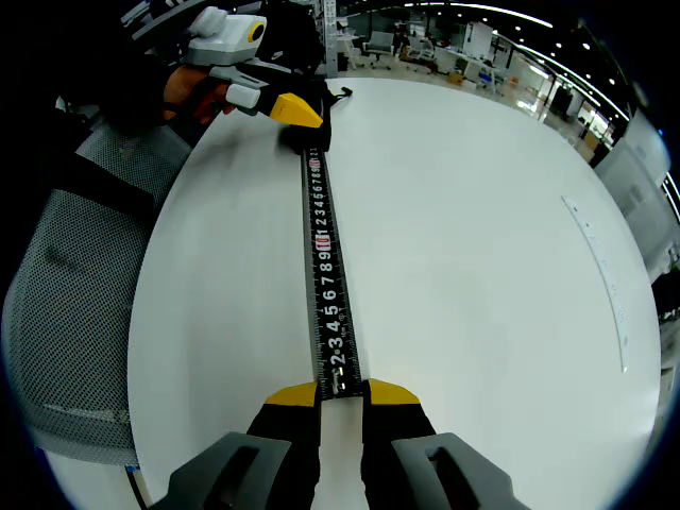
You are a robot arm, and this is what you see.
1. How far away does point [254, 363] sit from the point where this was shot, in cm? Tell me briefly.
Point [254, 363] has a depth from the camera of 12.8 cm.
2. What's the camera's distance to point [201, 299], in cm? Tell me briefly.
The camera is separated from point [201, 299] by 14.7 cm.
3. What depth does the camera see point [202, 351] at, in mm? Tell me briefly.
From the lens, point [202, 351] is about 129 mm away.
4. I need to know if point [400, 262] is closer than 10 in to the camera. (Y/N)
Y
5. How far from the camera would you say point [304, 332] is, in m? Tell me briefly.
From where the picture was taken, point [304, 332] is about 0.138 m away.
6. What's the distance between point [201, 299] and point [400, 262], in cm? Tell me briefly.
The vector from point [201, 299] to point [400, 262] has a length of 15.3 cm.
